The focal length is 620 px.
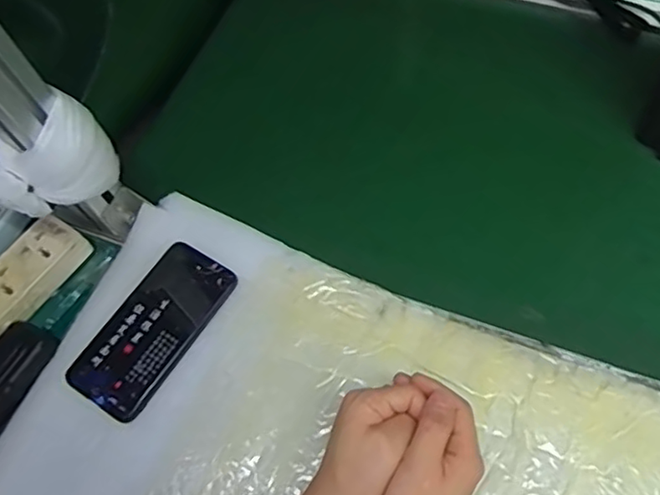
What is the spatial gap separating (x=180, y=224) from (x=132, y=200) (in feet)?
0.177

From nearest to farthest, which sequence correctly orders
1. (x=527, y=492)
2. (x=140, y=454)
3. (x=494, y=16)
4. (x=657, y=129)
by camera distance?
(x=527, y=492) → (x=140, y=454) → (x=657, y=129) → (x=494, y=16)

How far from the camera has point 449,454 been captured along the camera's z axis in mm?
417

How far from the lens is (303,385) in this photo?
1.732 ft

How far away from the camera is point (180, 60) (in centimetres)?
77.7

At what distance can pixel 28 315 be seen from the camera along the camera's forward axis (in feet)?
1.934

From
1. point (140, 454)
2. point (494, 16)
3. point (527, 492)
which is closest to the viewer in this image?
point (527, 492)

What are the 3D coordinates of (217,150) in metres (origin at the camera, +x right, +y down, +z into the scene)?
(-0.132, -0.113, 0.729)

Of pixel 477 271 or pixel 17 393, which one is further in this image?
pixel 477 271

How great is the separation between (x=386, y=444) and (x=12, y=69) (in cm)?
37.7

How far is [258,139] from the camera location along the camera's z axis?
754mm

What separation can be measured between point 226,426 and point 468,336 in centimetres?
22.0

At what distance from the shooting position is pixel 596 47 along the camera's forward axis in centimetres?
69.5

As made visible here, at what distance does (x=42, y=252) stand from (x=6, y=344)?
8.8 cm

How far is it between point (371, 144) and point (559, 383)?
0.395m

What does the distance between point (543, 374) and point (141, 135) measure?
19.60 inches

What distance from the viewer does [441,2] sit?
74.6cm

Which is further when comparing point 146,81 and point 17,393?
point 146,81

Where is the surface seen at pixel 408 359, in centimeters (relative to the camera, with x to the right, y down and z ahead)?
(6.7, 9.6, 52.4)

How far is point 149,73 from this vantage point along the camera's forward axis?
2.520ft

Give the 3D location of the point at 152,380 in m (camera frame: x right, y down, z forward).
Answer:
(-0.151, 0.114, 0.535)

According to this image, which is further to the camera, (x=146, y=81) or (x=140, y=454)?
(x=146, y=81)

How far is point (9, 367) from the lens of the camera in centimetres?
55.2
